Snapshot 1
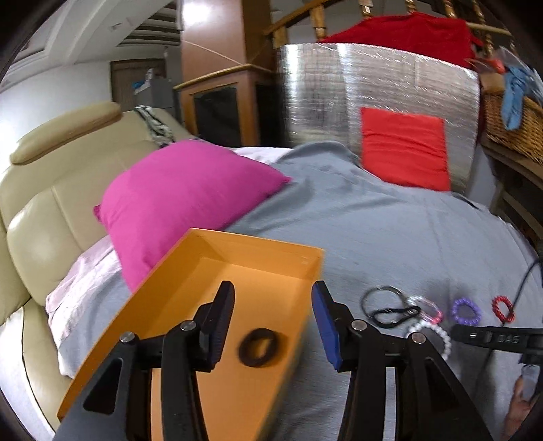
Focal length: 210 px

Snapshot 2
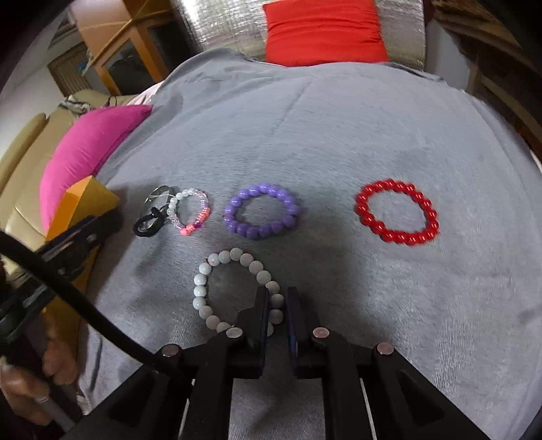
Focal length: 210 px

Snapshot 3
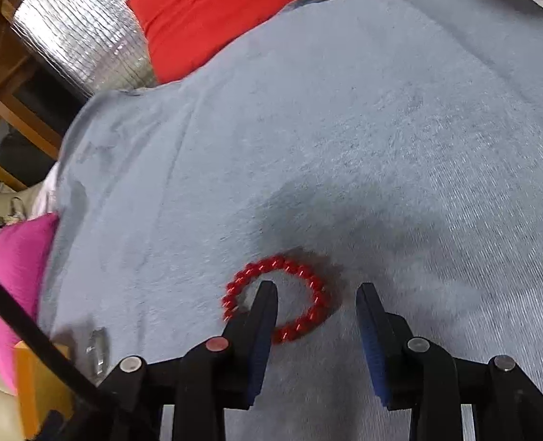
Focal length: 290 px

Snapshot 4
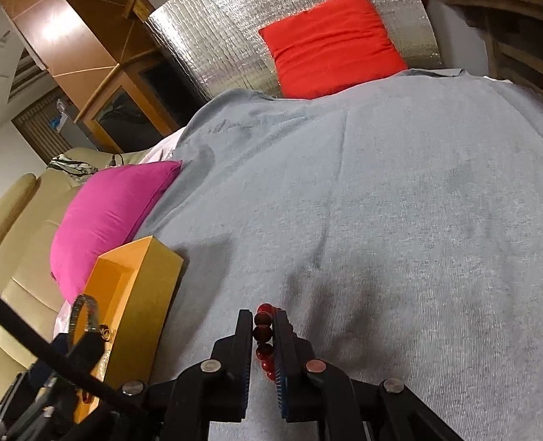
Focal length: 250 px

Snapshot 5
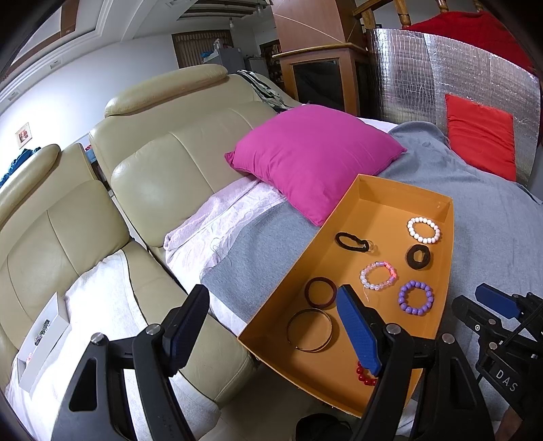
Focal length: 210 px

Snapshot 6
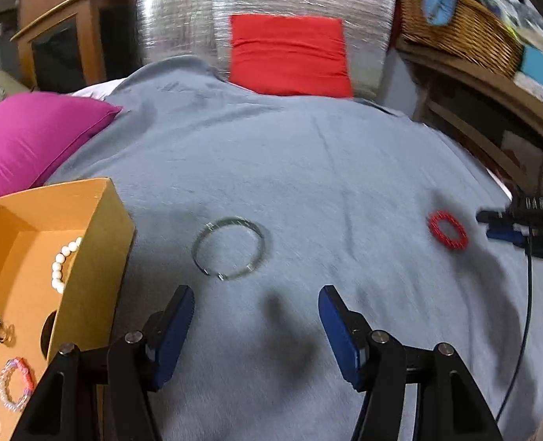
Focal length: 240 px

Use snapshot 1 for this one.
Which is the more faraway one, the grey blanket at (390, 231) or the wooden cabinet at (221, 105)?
The wooden cabinet
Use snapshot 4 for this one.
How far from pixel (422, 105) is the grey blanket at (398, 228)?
Around 30 centimeters
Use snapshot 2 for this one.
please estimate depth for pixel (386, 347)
Around 7 centimeters
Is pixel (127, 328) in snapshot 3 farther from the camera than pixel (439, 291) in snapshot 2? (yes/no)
Yes
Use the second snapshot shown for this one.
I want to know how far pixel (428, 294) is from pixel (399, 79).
Around 42 centimeters
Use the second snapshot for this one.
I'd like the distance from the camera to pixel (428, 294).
Around 11 centimeters
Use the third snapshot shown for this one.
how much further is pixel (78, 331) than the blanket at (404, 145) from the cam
Around 16 centimeters
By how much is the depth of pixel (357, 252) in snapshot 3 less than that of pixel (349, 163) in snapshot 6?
15 centimeters
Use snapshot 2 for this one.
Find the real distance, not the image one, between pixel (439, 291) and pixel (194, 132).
Around 37 centimeters
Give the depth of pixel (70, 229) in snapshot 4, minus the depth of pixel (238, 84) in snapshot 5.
-29 centimeters
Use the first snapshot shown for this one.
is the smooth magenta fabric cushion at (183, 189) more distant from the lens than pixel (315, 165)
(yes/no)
No
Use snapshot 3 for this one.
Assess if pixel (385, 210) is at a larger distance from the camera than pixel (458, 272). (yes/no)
Yes
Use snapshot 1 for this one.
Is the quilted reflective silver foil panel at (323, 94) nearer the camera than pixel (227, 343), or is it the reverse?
Pixel (227, 343)
